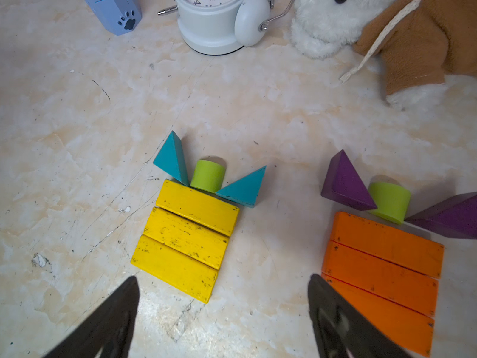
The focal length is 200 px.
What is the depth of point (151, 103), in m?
0.268
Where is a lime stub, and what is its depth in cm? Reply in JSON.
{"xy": [207, 175], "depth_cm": 22.1}
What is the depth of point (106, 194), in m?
0.248
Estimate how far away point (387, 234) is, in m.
0.187
